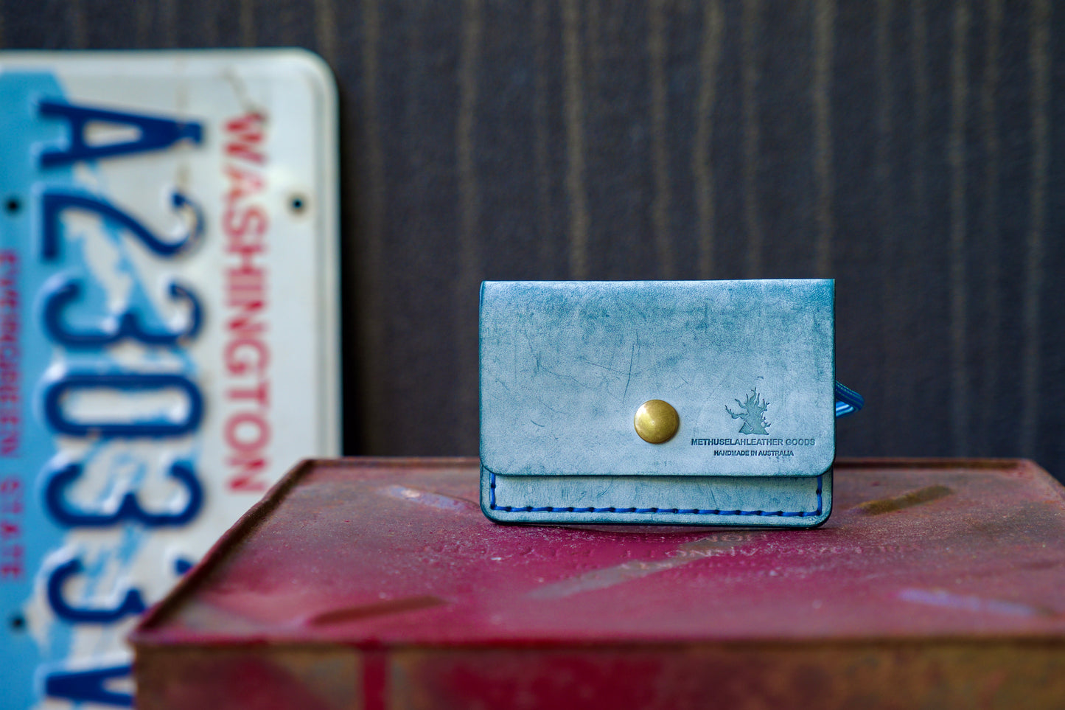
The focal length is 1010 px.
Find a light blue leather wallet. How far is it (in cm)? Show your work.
Location: (660, 401)
Edges: (480, 401), (861, 404)
Apparent size = √((861 − 480)² + (404 − 401)²) = 381 px
Real size ≈ 11.2 cm
Depth = focal length × real size ÷ apparent size = 1010 × 11.2 ÷ 381 = 29.7 cm
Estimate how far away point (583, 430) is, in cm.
29.6
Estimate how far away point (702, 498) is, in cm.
29.7
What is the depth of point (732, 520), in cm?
29.7
